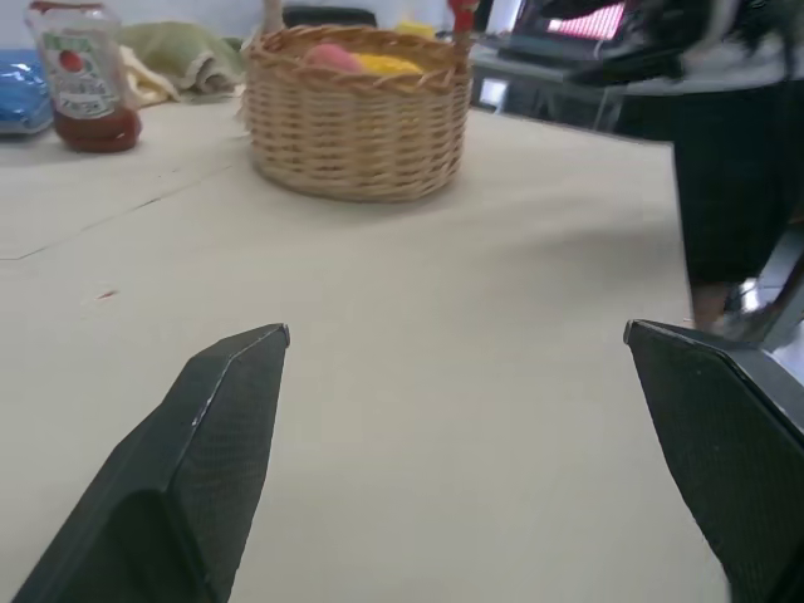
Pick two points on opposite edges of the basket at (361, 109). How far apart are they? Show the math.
Real size ≈ 18.4 cm
Endpoints: (246, 89), (464, 127)
Size in the image = √((464 − 246)² + (127 − 89)²) = 221 px
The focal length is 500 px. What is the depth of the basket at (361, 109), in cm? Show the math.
Depth = focal length × real size ÷ size in the image = 500 × 18.4 ÷ 221 = 41.6 cm
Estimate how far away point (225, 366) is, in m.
0.073
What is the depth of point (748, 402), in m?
0.066
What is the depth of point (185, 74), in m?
0.640
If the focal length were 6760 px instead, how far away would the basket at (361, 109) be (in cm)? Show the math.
Depth = focal length × real size ÷ size in the image = 6760 × 18.4 ÷ 221 = 562.8 cm
